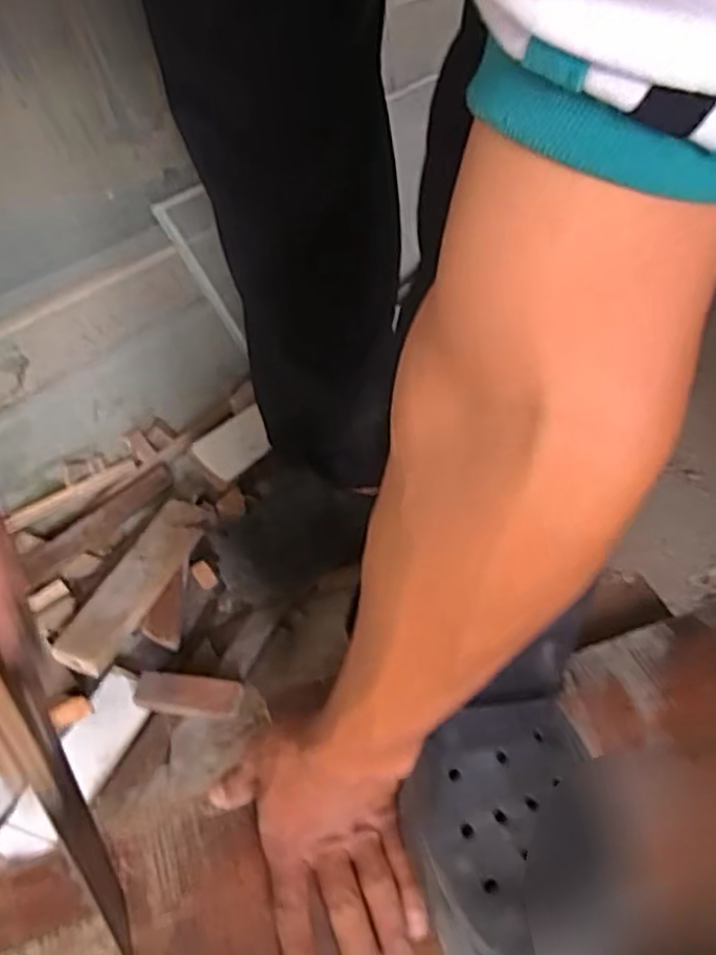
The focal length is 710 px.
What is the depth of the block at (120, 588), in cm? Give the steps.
Opposite edges: (199, 507), (70, 669)
Actual size ≈ 22.6 cm
Size in the image = √((199 − 70)² + (669 − 507)²) = 207 px
Depth = focal length × actual size / size in the image = 710 × 22.6 / 207 = 77.5 cm
